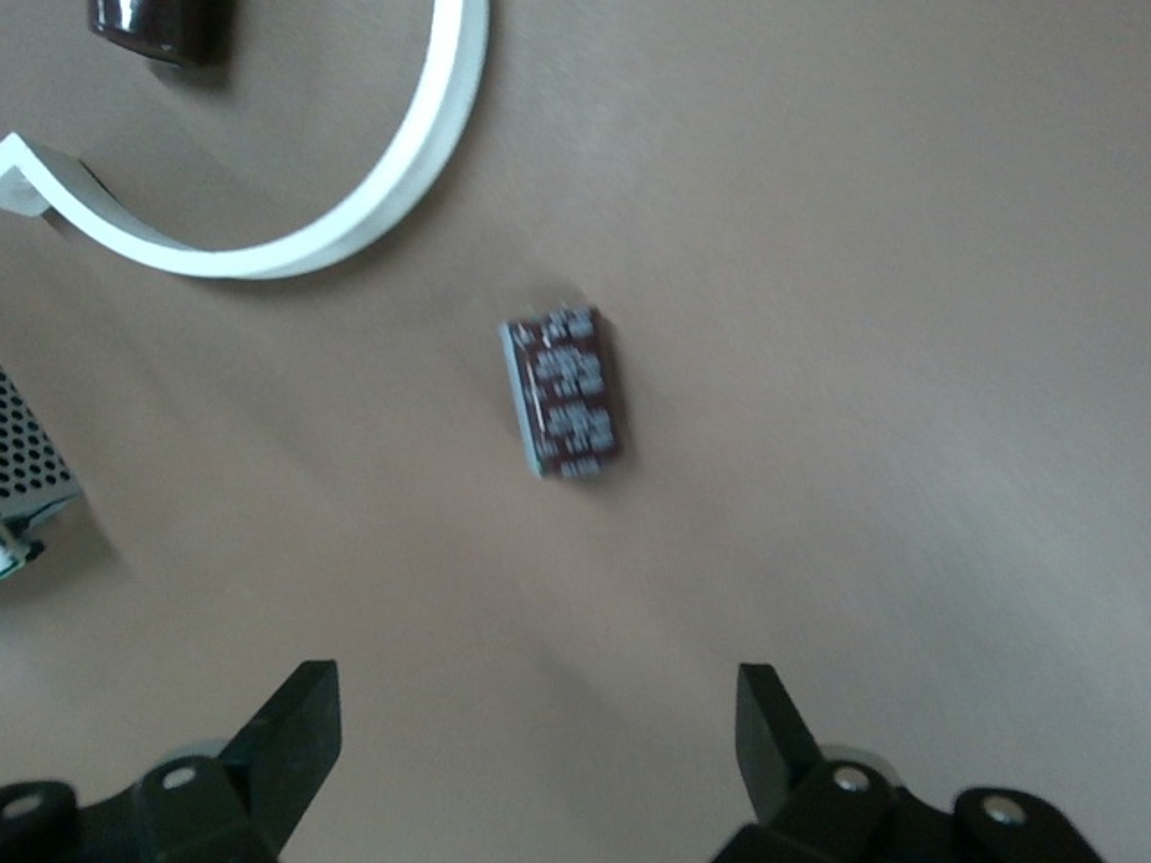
The estimated length of the capacitor is 5 centimetres.
The distance of the capacitor at [567, 394] from the dark cylinder at [164, 27] is about 16 centimetres.
The span of the capacitor from edge to edge is 3 centimetres.
Looking through the camera, the white curved clip is about 20 centimetres away.
